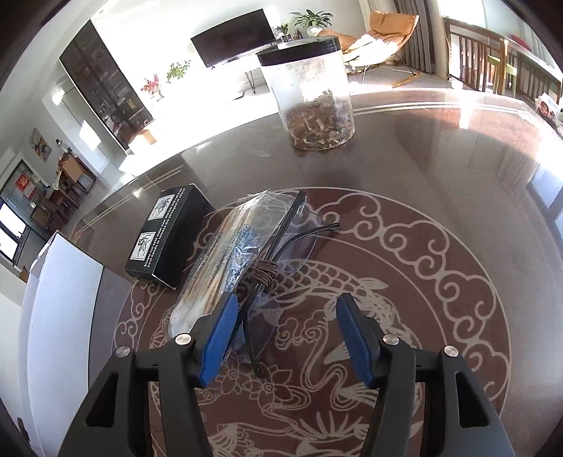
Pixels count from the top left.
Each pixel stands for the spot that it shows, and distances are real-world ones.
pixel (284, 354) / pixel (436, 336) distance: 4.0 in
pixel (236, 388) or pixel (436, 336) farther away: pixel (236, 388)
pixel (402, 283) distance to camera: 5.1 in
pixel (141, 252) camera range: 7.0 in
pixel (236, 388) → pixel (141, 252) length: 5.9 in
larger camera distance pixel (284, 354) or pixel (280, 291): pixel (280, 291)
